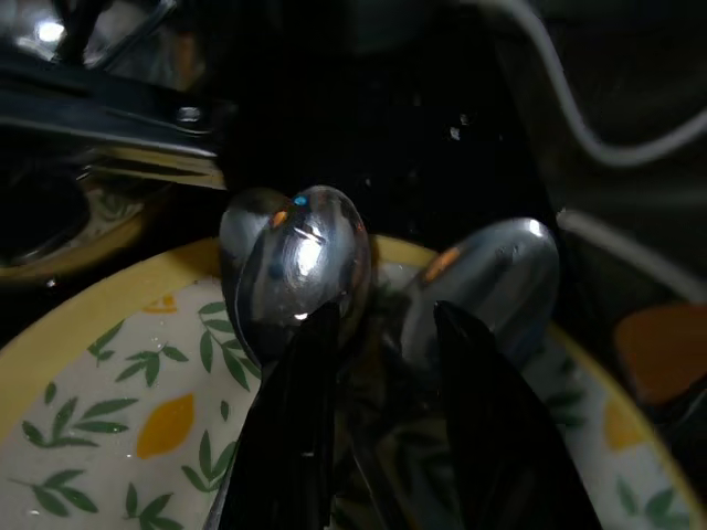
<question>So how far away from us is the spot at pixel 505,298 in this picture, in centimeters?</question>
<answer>Approximately 13.0 cm.</answer>
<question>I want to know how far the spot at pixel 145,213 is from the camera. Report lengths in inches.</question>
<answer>5.9 in.</answer>
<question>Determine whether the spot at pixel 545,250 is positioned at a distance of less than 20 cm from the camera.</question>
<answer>yes</answer>
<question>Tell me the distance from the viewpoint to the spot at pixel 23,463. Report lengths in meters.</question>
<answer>It's 0.125 m away.</answer>
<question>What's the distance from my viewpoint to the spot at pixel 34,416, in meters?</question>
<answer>0.131 m, roughly.</answer>
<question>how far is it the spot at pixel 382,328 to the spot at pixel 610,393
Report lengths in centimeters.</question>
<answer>Straight line: 7.1 cm.</answer>
